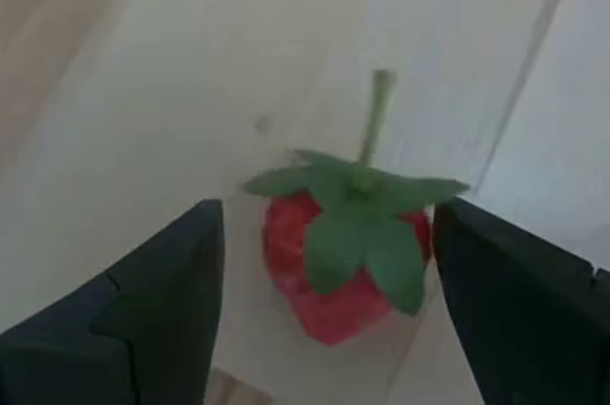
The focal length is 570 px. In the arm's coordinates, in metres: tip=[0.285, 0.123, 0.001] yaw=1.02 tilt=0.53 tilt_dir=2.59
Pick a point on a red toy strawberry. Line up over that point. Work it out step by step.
Red toy strawberry: pixel (346, 229)
Going straight down, the gripper lands at: (330, 218)
Error right in the image ≈ 0.002 m
Error up in the image ≈ -0.002 m
Image right, in the arm's axes = (cos(yaw), sin(yaw)) = (cos(1.02), sin(1.02)) = (0.523, 0.852)
Image up, in the arm's axes = (-sin(yaw), cos(yaw)) = (-0.852, 0.523)
Move = error right · image right + error up · image up = 0.002 · (0.523, 0.852) + (-0.002) · (-0.852, 0.523) = (0.003, 0.001) m
New position = tip + move = (0.285, 0.123) + (0.003, 0.001) = (0.288, 0.124) m
Length of the move = √(0.003² + 0.001²) = 0.003 m
Lined up before moving (within 0.02 m)? 0.003 < 0.02, so yes
